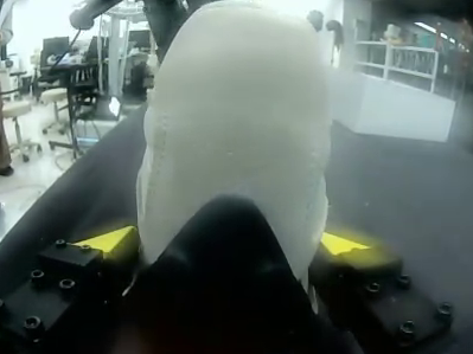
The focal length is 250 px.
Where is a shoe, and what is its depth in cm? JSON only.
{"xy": [234, 116], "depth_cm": 7.4}
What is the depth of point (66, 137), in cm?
217.2
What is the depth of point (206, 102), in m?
0.07
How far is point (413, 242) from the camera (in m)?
0.13
